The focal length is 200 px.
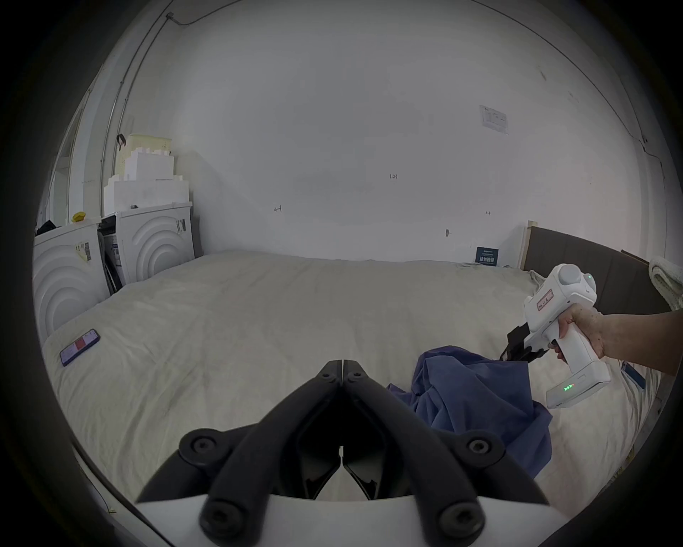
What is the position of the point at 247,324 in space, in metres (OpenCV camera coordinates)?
(-0.225, 0.118, 0.434)

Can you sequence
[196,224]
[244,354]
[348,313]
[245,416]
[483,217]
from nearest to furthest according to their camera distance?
1. [245,416]
2. [244,354]
3. [348,313]
4. [483,217]
5. [196,224]

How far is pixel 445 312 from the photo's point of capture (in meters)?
0.519

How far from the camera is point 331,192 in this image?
1.036 metres

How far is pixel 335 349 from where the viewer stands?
1.243ft

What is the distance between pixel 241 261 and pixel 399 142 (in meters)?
1.038

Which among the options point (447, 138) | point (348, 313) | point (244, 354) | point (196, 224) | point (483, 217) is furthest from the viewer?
point (196, 224)

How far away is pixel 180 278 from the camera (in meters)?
0.645

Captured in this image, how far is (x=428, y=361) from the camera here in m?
0.261

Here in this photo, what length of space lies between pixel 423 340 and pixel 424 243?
2.606 ft

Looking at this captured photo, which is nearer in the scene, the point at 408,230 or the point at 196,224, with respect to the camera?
the point at 408,230

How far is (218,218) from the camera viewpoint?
3.728 ft

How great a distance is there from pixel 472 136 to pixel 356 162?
0.726 m

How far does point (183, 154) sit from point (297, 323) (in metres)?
1.554

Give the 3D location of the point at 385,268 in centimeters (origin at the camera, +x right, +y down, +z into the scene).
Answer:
(19.6, -2.5, 90.9)

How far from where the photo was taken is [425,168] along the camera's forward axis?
94.4 cm

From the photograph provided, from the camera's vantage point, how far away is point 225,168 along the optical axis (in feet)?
3.370

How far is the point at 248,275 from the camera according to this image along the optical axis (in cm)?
74.1

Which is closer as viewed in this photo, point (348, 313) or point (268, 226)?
point (348, 313)

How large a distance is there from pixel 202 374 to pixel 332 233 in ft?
3.105

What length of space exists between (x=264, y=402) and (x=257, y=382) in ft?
0.145

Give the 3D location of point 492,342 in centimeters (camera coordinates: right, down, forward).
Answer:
(36.1, 16.3, 37.8)
